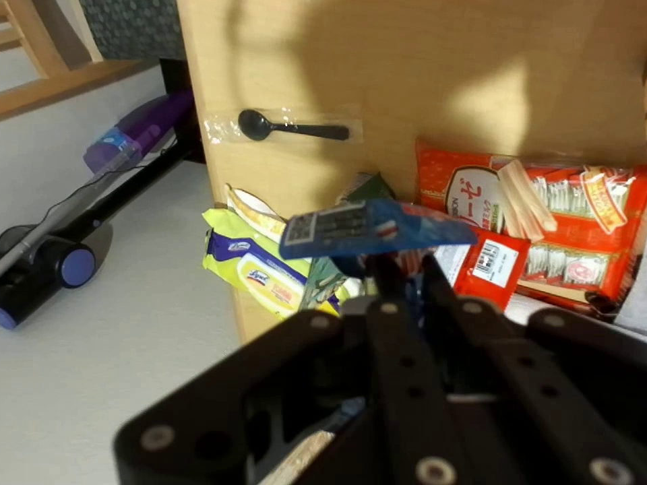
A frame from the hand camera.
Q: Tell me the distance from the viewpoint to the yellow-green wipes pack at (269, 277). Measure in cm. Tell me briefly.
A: Looks like 63.9 cm.
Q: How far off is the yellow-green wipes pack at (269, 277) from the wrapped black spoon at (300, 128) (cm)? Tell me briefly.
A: roughly 20.2 cm
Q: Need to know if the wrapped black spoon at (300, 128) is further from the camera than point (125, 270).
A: no
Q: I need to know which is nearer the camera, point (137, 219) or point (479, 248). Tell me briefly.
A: It looks like point (479, 248) is nearer.
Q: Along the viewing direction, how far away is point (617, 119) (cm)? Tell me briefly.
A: The depth is 41.3 cm.
